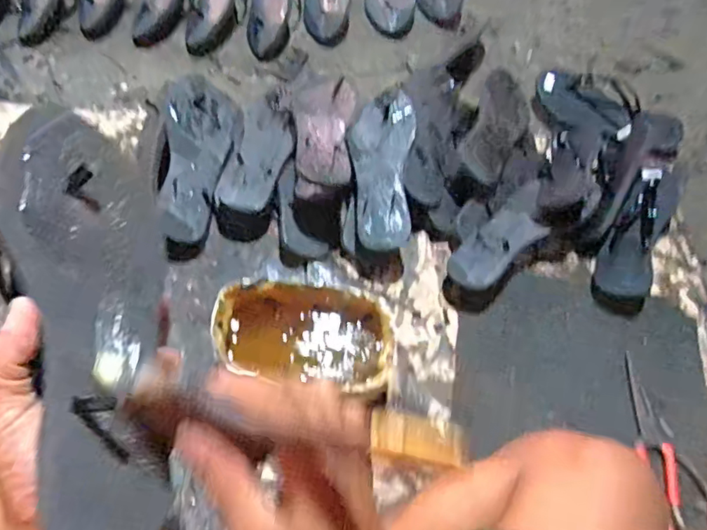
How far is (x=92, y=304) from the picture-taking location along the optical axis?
298 millimetres

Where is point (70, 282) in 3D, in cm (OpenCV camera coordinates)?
(-15.4, 0.9, 29.5)

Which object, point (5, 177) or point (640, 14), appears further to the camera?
point (640, 14)

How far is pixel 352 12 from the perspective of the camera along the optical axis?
3.097 feet

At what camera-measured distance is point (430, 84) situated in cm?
79.1

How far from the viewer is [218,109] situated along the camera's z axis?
75.5cm

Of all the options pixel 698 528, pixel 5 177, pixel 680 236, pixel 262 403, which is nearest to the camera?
pixel 262 403

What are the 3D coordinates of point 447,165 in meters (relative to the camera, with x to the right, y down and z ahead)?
(0.123, -0.131, 0.734)

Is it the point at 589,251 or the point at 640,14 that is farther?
the point at 640,14

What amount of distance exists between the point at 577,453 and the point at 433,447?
0.217m

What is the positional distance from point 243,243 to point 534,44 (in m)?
0.630

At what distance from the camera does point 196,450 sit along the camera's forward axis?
263 millimetres

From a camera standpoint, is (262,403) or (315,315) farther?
(315,315)

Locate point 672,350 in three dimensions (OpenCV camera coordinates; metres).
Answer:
(0.395, 0.105, 0.699)

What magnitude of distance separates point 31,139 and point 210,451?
200mm

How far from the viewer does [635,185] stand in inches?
29.28

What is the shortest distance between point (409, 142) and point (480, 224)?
14.2cm

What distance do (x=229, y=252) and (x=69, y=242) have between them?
1.396 feet

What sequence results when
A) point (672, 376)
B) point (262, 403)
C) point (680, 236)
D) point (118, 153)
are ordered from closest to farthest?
point (262, 403) < point (118, 153) < point (672, 376) < point (680, 236)

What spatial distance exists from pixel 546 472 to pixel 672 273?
43.5 centimetres

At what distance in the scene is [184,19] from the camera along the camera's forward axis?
932mm

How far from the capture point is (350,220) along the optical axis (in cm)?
71.6

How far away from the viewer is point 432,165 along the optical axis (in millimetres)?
737
